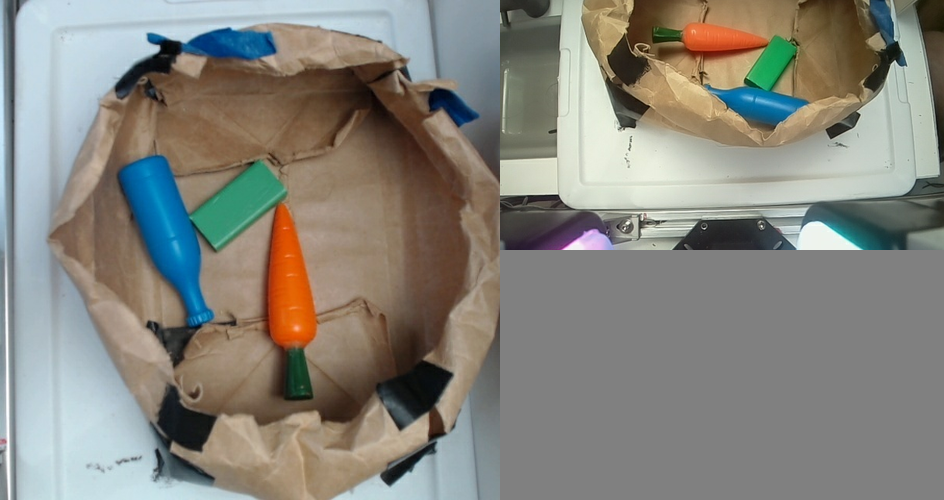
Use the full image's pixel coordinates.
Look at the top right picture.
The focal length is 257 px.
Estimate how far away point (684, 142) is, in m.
0.29
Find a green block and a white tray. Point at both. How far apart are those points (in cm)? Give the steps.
Green block: pixel (771, 62), depth ≈ 27.5 cm
White tray: pixel (724, 172), depth ≈ 28.9 cm
Difference across the image ≈ 12.9 cm
Depth difference = 28.9 − 27.5 = 1.4 cm
Straight-line distance = √(difference across the image² + depth difference²) = √(12.9² + 1.4²) = 13.0 cm
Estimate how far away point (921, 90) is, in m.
0.29
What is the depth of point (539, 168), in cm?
32.5
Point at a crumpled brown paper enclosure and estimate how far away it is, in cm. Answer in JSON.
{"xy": [687, 106], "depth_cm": 17.1}
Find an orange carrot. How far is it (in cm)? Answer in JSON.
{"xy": [721, 37], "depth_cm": 27.1}
